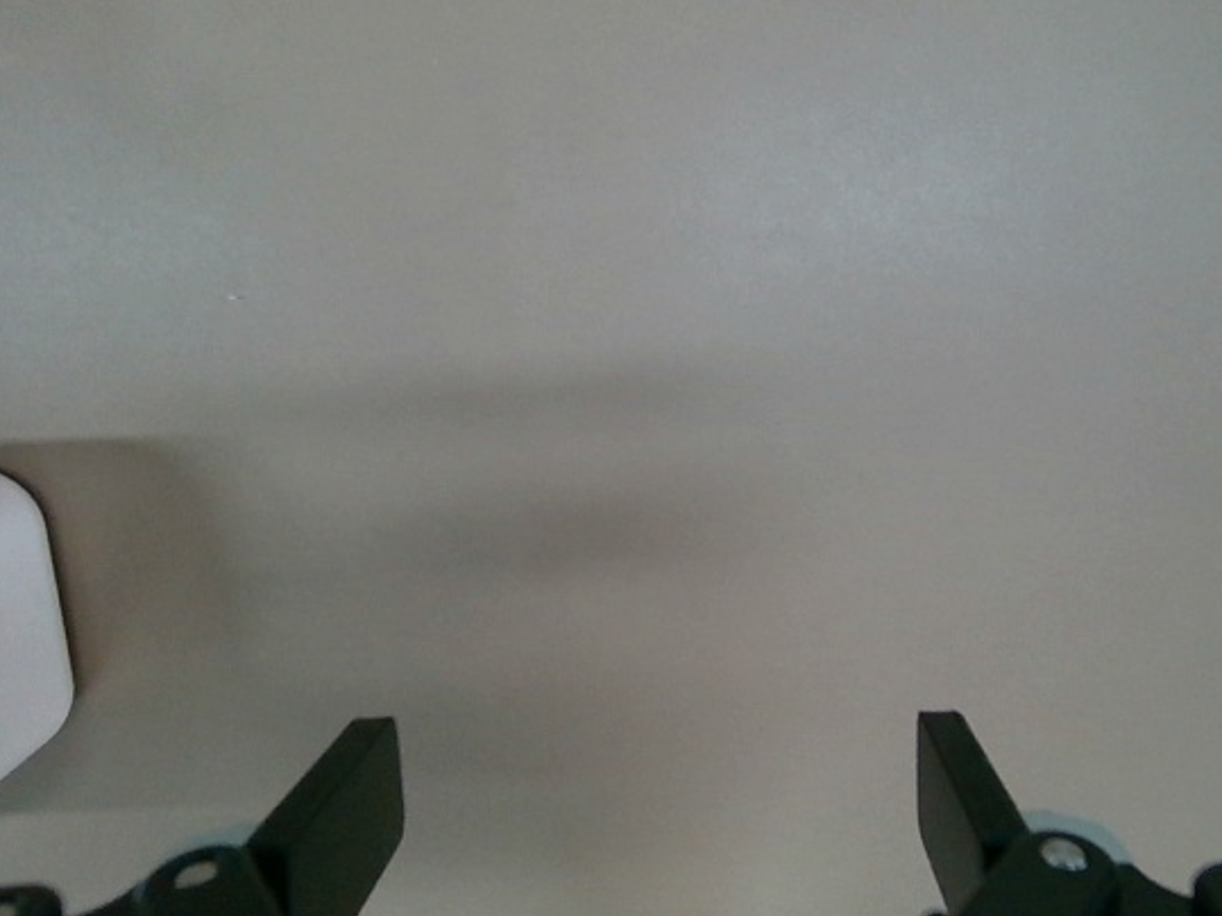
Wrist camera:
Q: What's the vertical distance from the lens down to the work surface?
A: 55.1 cm
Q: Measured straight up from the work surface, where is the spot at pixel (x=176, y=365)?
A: 0.0 cm
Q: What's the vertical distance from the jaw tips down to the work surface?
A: 39.8 cm
